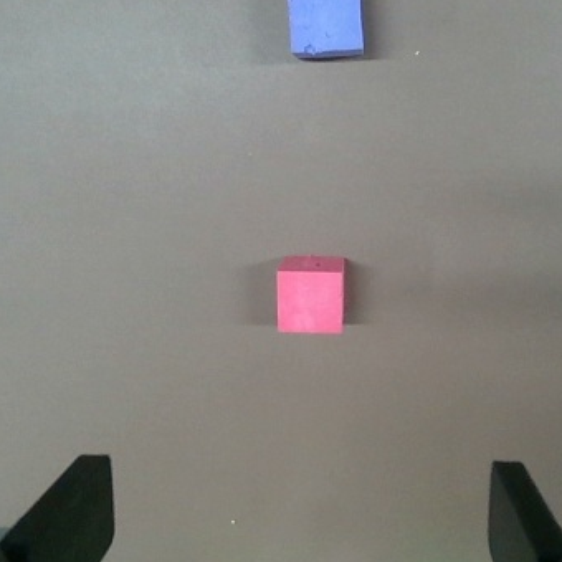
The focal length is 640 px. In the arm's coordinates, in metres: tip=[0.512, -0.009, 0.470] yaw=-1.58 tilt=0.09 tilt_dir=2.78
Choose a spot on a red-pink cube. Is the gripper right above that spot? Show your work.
Red-pink cube: at (309, 280)
Going straight down, the gripper lands at: (347, 233)
Error right in the picture ~ -0.034 m
Error up in the picture ~ -0.034 m
Picture right, in the arm's axes = (cos(yaw), sin(yaw)) = (cos(-1.58), sin(-1.58)) = (-0.009, -1.000)
Picture up, in the arm's axes = (-sin(yaw), cos(yaw)) = (1.000, -0.009)
Move = error right * picture right + error up * picture up = -0.034 * (-0.009, -1.000) + (-0.034) * (1.000, -0.009) = (-0.034, 0.034) m
New position = tip + move = (0.512, -0.009) + (-0.034, 0.034) = (0.478, 0.025) m
Distance to move = sqrt((-0.034)**2 + 0.034**2) = 0.048 m
Lined up (within 0.02 m)? 0.048 >= 0.02, so no
